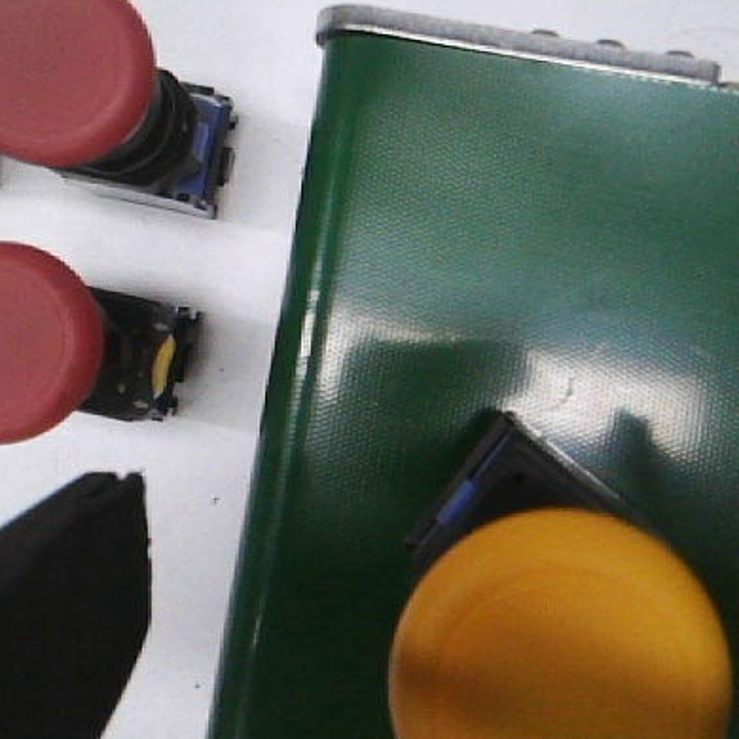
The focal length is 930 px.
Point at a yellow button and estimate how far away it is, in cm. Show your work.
Pixel: (561, 664)
Edge pixels: (391, 659), (728, 659)
Size in the image = 728 - 391 = 337 px
Physical size ≈ 4.3 cm
Depth = focal length × physical size / size in the image = 930 × 4.3 / 337 = 11.9 cm
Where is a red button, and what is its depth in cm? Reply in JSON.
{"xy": [0, 326], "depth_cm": 17.4}
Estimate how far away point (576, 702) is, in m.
0.115
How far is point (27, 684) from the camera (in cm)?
7.6
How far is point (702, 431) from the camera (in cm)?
18.1
